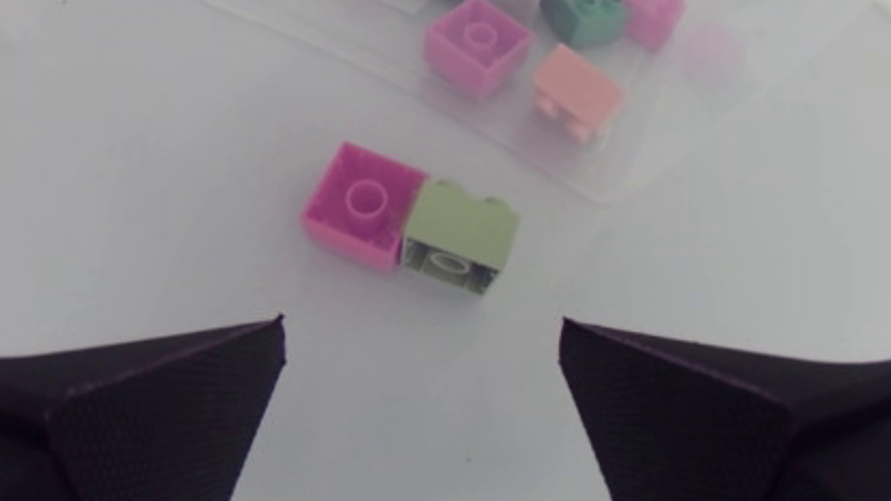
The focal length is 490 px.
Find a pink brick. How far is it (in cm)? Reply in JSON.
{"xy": [358, 206], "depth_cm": 15.9}
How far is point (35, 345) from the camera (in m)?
0.140
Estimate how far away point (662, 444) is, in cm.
6.4
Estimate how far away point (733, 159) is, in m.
0.202
